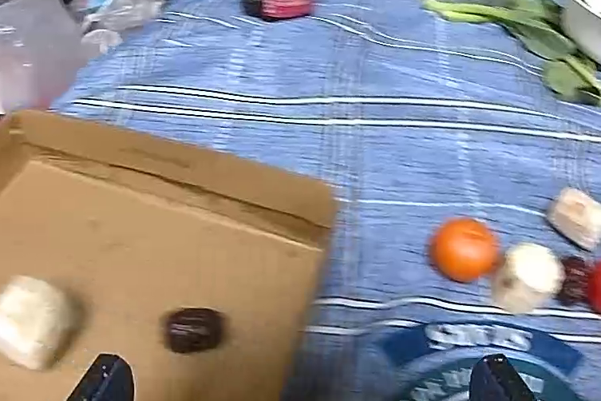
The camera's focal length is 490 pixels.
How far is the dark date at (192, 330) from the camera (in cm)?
20.2
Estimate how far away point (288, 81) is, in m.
0.326
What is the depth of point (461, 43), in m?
0.414
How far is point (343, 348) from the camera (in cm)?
21.1
